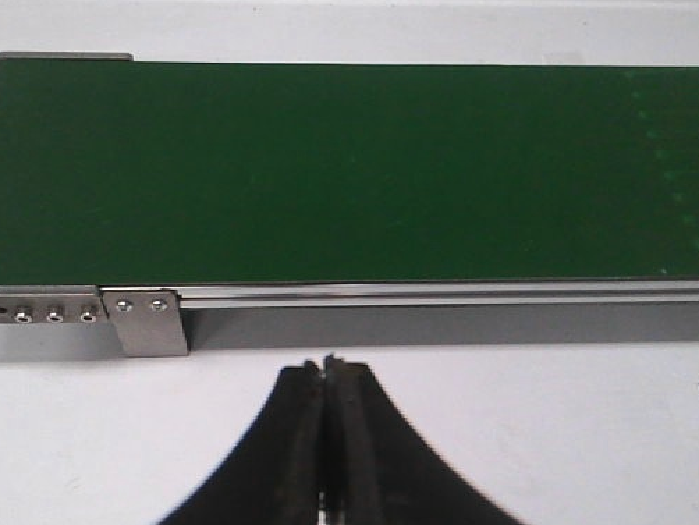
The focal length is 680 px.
**Question:** What is the distance between the camera and point x=600, y=38? Tell me briefly.
**Answer:** Roughly 548mm from the viewpoint.

**Question:** For point x=617, y=486 and point x=304, y=461, how much farther from the camera is the first? Tell me briefly.
**Answer:** by 273mm

**Question:** Point x=432, y=514 or point x=482, y=364, which one's closer? Answer in a sentence.
**Answer:** It's point x=432, y=514.

**Question:** What depth would a depth sensor at the camera report for point x=596, y=171? Answer in a sentence.
**Answer:** I'd say 375mm.

**Question:** What distance separates point x=213, y=465 from the camera? Tell me briefly.
**Answer:** 340mm from the camera.

